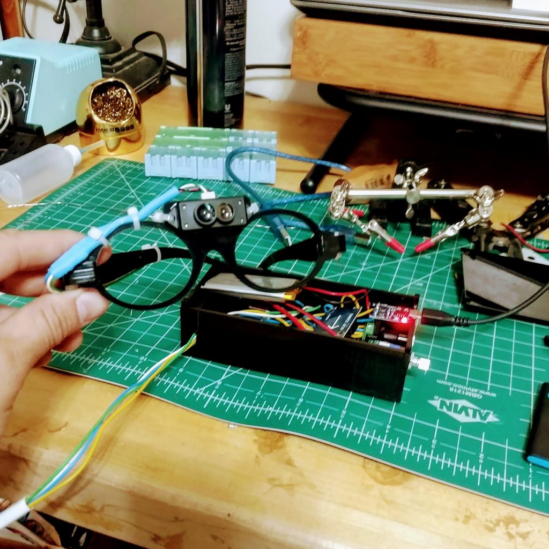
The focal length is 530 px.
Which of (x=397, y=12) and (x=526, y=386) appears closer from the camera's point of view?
(x=526, y=386)

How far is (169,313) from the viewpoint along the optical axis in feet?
1.84

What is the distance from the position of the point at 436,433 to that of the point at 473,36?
47 cm

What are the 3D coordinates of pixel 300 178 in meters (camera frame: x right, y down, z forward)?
(0.04, -0.15, 0.83)

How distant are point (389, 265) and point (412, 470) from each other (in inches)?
11.6

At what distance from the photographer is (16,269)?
1.54 feet

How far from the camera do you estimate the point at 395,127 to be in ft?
3.36

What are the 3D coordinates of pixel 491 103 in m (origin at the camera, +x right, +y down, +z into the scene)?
(0.27, -0.21, 0.65)

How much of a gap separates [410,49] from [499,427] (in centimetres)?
45

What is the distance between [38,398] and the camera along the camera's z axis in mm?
465

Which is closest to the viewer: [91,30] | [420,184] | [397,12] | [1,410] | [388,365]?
[1,410]

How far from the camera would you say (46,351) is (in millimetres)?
407

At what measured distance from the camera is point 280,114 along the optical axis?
40.9 inches

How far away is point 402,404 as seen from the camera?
474 millimetres

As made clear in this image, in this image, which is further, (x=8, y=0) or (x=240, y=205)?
(x=8, y=0)

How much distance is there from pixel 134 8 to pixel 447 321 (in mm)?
910

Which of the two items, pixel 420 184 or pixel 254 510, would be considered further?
pixel 420 184

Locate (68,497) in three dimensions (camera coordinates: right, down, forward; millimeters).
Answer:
(-158, 170, 406)

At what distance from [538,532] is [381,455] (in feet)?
0.39

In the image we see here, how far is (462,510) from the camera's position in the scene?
40cm

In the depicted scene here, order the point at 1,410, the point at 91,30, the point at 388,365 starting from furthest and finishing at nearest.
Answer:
the point at 91,30
the point at 388,365
the point at 1,410

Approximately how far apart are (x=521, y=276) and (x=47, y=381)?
0.52 metres

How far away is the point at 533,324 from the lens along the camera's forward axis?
574 mm
